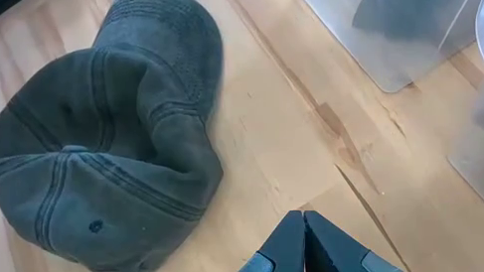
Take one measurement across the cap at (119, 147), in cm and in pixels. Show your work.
Actual size: about 22.5 cm
Edge pixels: (27, 240), (222, 45)
Size in the image = sqrt((222 - 27)^2 + (240 - 45)^2) = 276 px
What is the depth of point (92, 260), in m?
0.23
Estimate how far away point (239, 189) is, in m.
0.27
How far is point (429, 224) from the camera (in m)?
0.23
